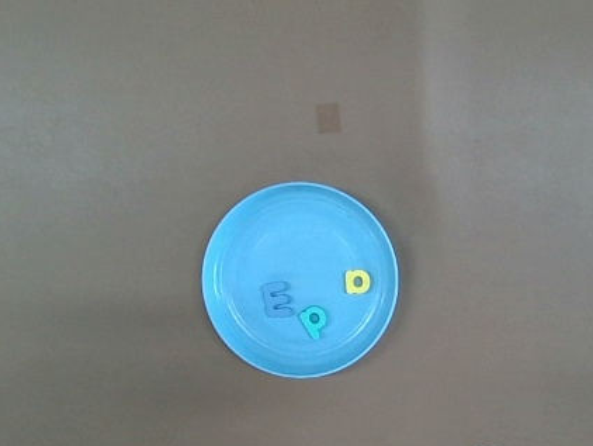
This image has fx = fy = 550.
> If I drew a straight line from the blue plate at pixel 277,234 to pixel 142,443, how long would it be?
272 millimetres
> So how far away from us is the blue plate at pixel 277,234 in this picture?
564 millimetres
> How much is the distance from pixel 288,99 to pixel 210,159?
102 millimetres
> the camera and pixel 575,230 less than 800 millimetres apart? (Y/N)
Y
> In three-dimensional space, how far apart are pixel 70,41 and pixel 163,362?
345 millimetres
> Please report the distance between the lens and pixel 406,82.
552 millimetres
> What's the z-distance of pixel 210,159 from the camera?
578 millimetres
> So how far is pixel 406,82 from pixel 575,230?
230 millimetres
